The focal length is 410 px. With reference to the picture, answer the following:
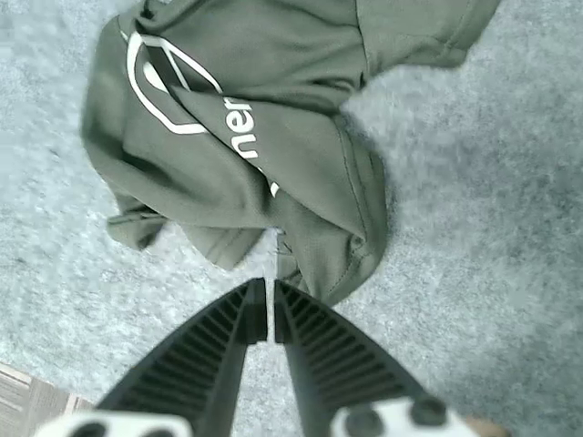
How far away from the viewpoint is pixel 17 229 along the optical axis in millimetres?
233

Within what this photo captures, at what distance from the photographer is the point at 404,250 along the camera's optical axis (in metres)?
0.21

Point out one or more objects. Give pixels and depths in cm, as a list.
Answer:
- olive shirt (273, 137): 18.5 cm

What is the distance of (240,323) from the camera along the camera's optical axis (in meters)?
0.11

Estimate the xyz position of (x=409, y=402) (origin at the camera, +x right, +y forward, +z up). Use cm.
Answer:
(2.4, 7.8, -3.5)

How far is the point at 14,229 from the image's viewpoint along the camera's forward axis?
23.3 cm

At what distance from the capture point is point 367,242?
0.618 ft

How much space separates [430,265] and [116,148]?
169 millimetres

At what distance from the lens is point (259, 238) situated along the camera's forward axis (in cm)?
21.5

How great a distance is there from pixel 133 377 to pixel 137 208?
134 mm

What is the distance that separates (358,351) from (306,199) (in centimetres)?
9.5

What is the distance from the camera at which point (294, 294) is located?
12.6 centimetres

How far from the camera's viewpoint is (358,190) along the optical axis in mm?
188

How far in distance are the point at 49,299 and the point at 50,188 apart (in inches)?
2.41

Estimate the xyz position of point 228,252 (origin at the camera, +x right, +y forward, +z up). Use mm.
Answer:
(-28, 209, -19)
